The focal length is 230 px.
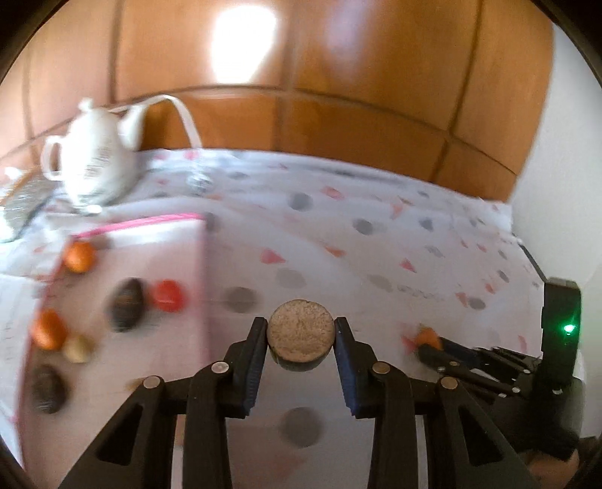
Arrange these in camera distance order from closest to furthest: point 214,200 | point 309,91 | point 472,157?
point 214,200 → point 309,91 → point 472,157

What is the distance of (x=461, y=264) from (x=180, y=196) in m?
0.469

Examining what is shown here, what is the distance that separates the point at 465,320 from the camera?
0.229 m

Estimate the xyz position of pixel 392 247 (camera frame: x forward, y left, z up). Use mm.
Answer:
(310, -133, 20)

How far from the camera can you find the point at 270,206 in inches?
12.39

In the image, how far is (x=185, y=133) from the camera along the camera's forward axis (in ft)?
1.231

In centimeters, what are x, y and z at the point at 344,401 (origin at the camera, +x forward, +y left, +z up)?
(15.0, -3.5, -10.6)

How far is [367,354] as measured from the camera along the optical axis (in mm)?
87

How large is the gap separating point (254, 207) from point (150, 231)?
0.141 m

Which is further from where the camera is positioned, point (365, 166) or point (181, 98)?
point (365, 166)

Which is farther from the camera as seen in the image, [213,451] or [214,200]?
[214,200]

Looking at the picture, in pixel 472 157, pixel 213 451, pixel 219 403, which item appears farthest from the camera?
pixel 472 157

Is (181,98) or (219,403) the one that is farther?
(181,98)

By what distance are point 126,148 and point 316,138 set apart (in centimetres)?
36.3

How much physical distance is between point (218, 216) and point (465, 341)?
34.0 centimetres

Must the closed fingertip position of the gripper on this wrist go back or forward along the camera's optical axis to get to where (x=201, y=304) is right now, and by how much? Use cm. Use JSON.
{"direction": "forward", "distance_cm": 3.1}

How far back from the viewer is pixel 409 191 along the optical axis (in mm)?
459

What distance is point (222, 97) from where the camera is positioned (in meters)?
0.342

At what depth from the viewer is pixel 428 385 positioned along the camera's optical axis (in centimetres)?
6.8

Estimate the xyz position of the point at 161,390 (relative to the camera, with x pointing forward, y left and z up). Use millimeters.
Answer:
(61, 48, -45)

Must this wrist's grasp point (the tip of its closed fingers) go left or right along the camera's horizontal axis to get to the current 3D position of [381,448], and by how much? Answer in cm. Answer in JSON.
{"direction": "right", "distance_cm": 2.1}

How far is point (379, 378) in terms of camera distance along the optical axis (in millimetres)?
71

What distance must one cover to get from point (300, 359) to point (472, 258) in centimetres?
39.6

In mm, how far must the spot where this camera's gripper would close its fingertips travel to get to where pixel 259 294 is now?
90

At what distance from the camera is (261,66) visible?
30.6cm

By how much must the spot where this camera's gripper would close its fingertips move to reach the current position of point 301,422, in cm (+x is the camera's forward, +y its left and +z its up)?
(0.5, -0.2, -7.9)

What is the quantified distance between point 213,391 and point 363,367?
0.180ft
